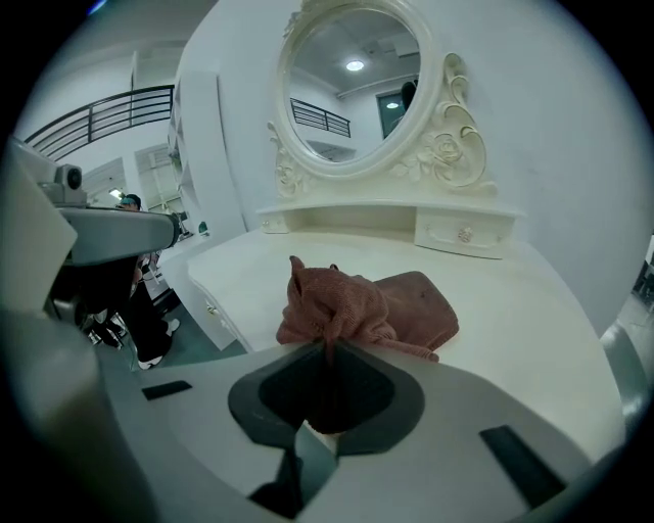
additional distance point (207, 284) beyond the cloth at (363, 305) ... 163 mm.
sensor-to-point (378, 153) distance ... 305 mm.
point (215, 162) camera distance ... 725 mm.
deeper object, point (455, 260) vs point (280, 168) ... Point (280, 168).
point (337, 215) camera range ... 441 mm.
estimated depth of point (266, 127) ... 477 mm.
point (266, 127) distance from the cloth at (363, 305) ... 723 mm.
